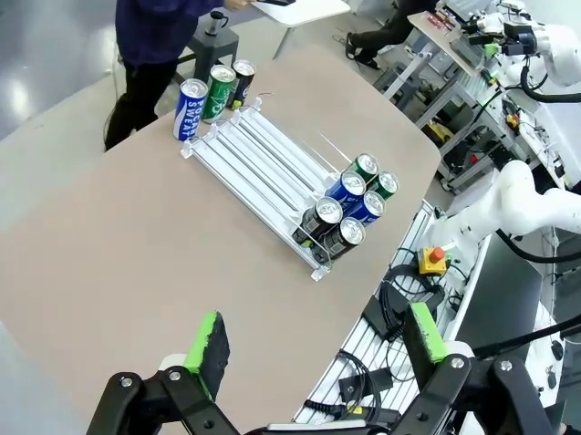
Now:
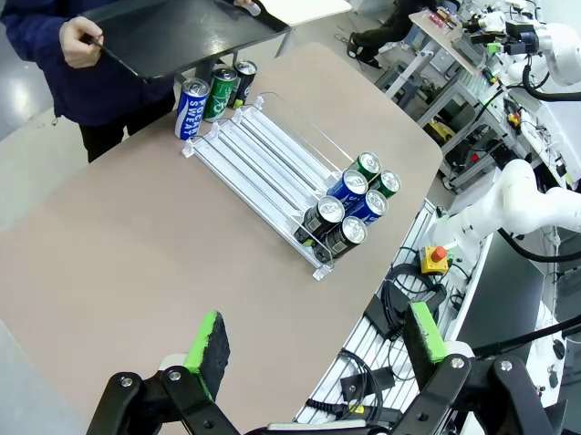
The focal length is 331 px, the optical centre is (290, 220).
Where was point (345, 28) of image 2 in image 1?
[344, 29]
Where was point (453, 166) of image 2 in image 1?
[452, 167]
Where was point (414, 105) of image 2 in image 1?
[413, 106]
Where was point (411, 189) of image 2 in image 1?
[409, 190]
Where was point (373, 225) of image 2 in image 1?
[371, 226]
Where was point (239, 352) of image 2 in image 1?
[239, 353]
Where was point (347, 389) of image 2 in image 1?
[346, 390]
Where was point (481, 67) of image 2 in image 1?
[479, 68]
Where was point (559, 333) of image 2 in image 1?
[557, 334]
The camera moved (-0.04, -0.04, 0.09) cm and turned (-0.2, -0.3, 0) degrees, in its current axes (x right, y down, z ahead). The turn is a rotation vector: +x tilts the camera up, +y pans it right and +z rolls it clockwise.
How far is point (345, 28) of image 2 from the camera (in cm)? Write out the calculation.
Same point in image 1: (344, 29)
Lens distortion: too large to triangulate
Depth by eye: about 307.6 cm
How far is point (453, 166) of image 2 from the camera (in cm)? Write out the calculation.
Same point in image 1: (452, 167)
Lens distortion: too large to triangulate
Depth by eye: about 234.7 cm
